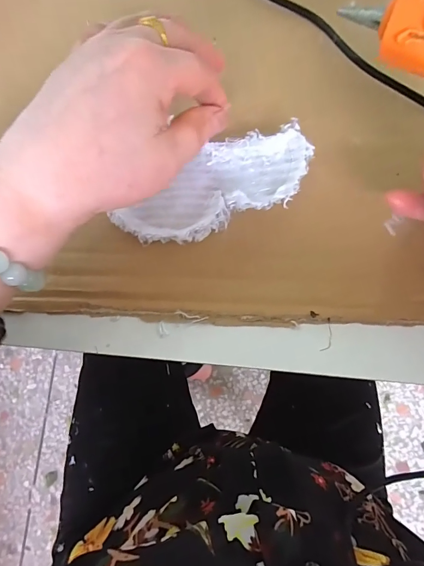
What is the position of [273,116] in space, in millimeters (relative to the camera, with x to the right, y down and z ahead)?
(44, -119, 263)

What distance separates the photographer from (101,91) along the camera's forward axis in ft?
0.51

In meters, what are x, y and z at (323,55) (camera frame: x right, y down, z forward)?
(0.084, -0.170, 0.274)

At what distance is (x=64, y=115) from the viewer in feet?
0.51

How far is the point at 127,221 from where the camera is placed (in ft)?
0.76

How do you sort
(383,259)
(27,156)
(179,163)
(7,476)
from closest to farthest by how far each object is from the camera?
1. (27,156)
2. (179,163)
3. (383,259)
4. (7,476)

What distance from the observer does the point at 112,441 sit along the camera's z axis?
0.40 metres

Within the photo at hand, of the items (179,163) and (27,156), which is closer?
(27,156)

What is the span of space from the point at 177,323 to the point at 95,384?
0.24 m

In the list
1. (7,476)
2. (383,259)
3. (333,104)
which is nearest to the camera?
(383,259)

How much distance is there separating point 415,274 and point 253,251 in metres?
0.10

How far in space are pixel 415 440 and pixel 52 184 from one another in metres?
1.07

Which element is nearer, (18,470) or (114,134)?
(114,134)

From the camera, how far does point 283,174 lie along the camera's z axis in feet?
0.80

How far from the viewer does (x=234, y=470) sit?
0.27 metres

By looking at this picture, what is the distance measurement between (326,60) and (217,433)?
1.132 ft

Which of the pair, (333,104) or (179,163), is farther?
(333,104)

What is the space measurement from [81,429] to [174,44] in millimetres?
391

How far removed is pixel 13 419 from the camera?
3.243ft

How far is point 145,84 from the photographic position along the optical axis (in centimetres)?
15.8

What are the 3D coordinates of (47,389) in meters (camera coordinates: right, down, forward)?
(-0.452, 0.292, 1.004)

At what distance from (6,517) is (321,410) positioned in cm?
91.1

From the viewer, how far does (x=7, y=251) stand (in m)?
0.16
